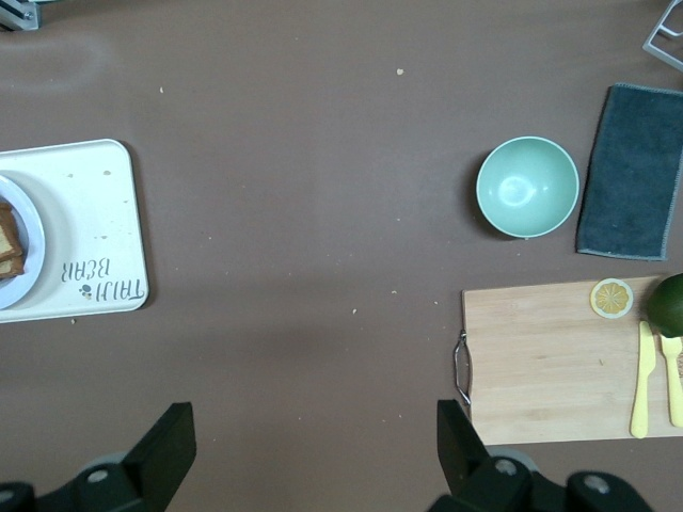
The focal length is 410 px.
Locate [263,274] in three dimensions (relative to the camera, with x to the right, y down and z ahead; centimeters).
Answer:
(-12.4, 2.6, 63.4)

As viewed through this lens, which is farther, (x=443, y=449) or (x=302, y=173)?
(x=302, y=173)

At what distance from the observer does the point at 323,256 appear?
62.5 cm

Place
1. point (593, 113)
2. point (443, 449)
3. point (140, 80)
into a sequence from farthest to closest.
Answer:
1. point (140, 80)
2. point (593, 113)
3. point (443, 449)

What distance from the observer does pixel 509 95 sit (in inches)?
23.22

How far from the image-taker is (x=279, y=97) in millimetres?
611

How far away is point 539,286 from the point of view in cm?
59.5

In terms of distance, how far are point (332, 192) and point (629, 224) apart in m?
0.430

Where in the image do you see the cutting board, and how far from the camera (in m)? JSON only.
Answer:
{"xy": [544, 364], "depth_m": 0.603}

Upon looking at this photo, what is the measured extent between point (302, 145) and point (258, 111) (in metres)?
0.083

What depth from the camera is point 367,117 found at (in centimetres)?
60.5

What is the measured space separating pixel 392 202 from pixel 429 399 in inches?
12.06

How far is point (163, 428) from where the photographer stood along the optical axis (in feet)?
0.419

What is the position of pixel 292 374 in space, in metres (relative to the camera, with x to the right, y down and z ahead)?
(-0.079, 0.183, 0.643)

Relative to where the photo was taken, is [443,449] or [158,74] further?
[158,74]

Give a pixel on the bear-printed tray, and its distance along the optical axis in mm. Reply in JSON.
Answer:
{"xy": [92, 229], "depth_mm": 644}

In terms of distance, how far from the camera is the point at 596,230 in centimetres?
59.1

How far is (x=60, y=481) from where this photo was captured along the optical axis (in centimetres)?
68.4

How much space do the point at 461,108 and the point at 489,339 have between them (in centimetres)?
34.0
